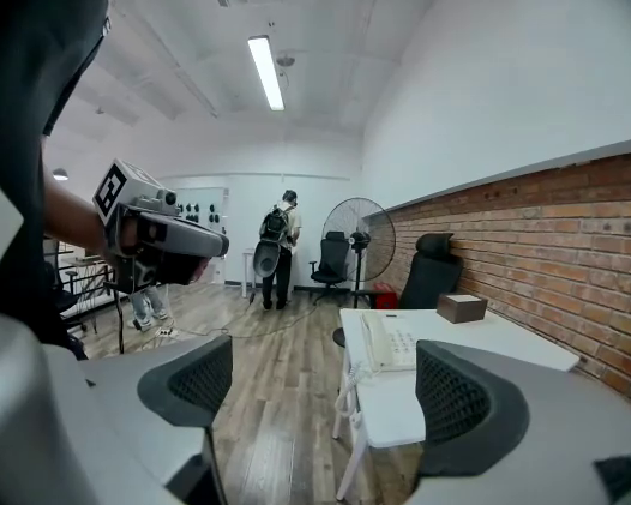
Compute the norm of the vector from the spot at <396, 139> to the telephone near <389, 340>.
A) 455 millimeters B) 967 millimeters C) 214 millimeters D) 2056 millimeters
D)
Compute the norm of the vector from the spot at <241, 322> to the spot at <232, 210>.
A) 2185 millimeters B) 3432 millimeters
A)
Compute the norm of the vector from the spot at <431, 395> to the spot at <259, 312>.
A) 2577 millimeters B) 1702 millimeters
A)
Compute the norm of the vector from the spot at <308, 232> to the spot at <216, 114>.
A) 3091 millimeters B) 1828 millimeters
A)
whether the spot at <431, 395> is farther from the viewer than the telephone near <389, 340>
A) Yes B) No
B)
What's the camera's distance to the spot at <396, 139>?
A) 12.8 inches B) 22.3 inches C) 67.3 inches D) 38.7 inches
C)
